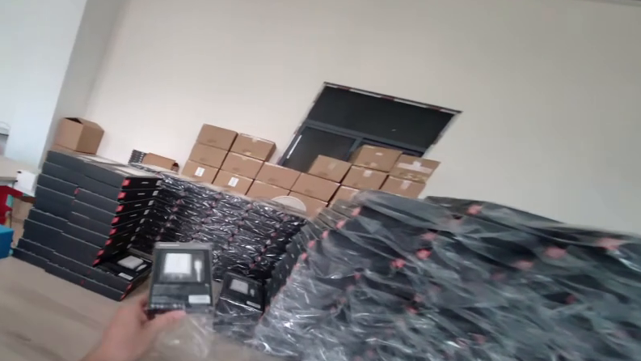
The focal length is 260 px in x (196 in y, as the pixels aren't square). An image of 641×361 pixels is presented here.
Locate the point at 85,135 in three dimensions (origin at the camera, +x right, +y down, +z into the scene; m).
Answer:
(-2.461, -0.757, 2.292)

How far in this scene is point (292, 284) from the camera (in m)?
0.451

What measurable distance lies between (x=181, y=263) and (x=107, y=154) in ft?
10.524

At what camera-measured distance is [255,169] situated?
92.61 inches

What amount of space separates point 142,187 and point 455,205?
0.558 metres

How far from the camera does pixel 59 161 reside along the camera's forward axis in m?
0.368

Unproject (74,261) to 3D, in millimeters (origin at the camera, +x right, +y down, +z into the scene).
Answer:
(-487, 213, 371)

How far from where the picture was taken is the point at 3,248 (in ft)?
1.123

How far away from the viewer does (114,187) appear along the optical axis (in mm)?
380

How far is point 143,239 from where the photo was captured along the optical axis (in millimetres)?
656

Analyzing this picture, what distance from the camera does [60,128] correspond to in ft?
6.959

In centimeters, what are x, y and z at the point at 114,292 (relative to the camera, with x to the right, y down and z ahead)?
(-39.6, 29.7, 38.3)

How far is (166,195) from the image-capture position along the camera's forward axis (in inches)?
26.00

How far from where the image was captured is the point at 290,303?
447 mm
